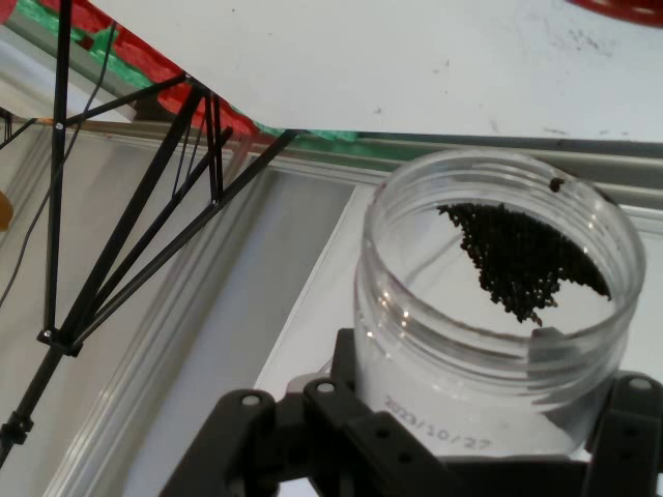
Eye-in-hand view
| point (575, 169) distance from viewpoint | 0.622 meters |
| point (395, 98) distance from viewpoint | 0.564 meters |
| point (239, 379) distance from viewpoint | 1.006 meters |
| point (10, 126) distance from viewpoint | 2.934 meters |
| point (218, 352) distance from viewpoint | 1.082 meters |
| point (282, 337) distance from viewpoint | 0.979 meters |
